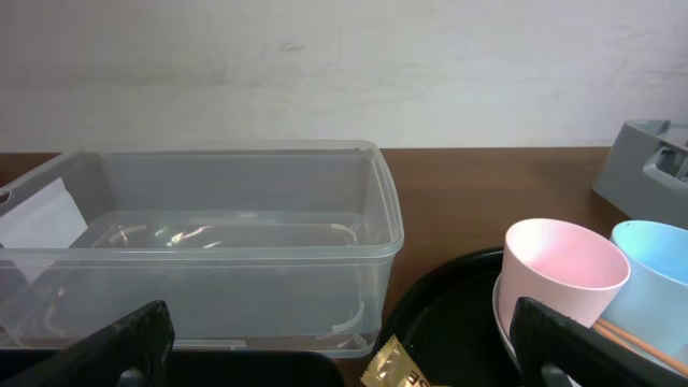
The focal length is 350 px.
Left/right offset of the small pink cup @ column 564, row 267 with respect to the end effector? Answer in centimetres. Return JSON. Positive means right. Answer: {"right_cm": 17.5}
From the tips of the fingers, how far forward along the approach axis is the small pink cup @ column 564, row 267? Answer in centimetres. Return JSON. Answer: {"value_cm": 15.1}
The blue cup @ column 646, row 311 within 20 centimetres of the fingers' ends? Return JSON. Answer: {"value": false}
